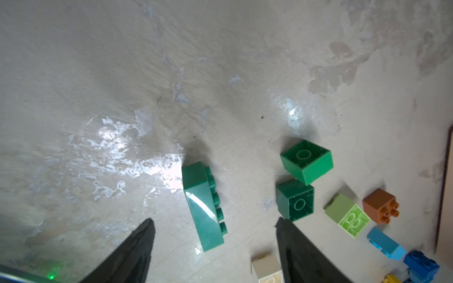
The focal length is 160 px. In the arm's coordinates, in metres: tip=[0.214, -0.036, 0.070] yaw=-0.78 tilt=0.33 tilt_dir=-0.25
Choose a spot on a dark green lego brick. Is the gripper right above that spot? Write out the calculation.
Dark green lego brick: at (307, 160)
Going straight down, the gripper lands at: (209, 198)
Gap right in the picture ≈ 0.093 m
Gap up in the picture ≈ 0.014 m
Picture right, in the arm's axes = (cos(yaw), sin(yaw)) = (cos(-0.78), sin(-0.78)) = (0.711, -0.703)
Picture up, in the arm's axes = (-sin(yaw), cos(yaw)) = (0.703, 0.711)
Move = gap right × picture right + gap up × picture up = 0.093 × (0.711, -0.703) + 0.014 × (0.703, 0.711) = (0.076, -0.055) m
Target = tip + move = (0.214, -0.036) + (0.076, -0.055) = (0.290, -0.091) m
Distance to move = √(0.076² + (-0.055)²) = 0.094 m
Lined up (within 0.02 m)? 0.094 ≥ 0.02, so no
